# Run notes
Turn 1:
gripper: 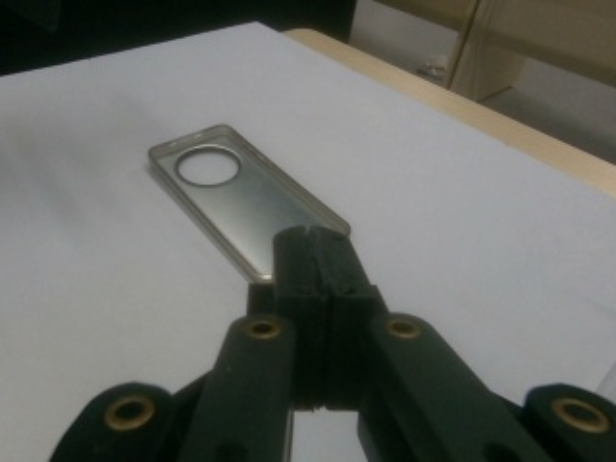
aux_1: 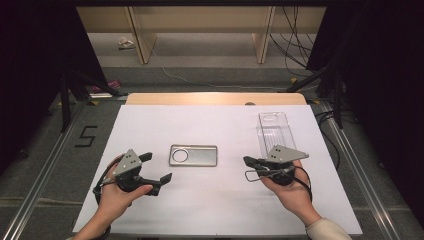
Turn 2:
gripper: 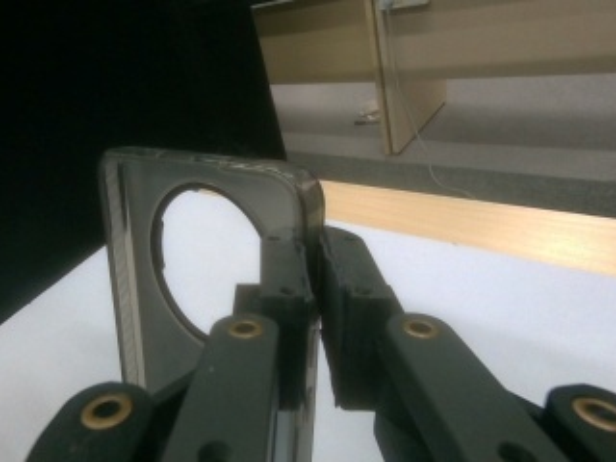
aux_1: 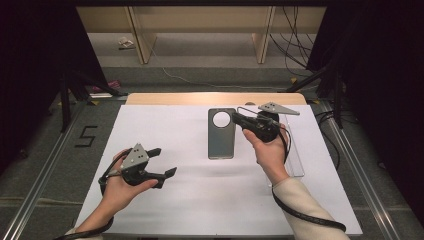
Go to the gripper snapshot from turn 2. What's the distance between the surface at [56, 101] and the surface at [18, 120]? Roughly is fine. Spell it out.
Thirteen centimetres
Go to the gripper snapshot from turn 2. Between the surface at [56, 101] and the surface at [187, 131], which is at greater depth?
The surface at [187, 131]
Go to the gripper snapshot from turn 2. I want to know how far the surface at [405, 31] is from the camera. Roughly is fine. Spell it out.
One hundred fifty-five centimetres
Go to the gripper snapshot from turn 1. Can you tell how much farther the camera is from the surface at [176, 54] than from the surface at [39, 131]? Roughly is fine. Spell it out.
Fourteen centimetres
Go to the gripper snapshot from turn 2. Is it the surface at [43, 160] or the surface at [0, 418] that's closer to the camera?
The surface at [0, 418]
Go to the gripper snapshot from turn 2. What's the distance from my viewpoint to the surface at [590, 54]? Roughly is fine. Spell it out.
One hundred thirty-five centimetres
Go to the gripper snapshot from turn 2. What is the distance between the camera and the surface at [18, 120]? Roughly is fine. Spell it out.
Eighty-seven centimetres
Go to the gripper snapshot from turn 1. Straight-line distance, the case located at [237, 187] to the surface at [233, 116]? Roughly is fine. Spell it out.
Eleven centimetres
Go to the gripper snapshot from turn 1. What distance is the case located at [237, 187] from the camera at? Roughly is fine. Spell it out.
Thirty-three centimetres
